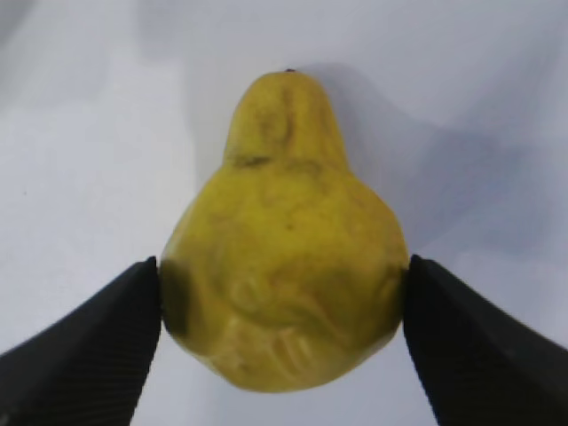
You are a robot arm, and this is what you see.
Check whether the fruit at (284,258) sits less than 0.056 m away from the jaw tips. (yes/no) Yes
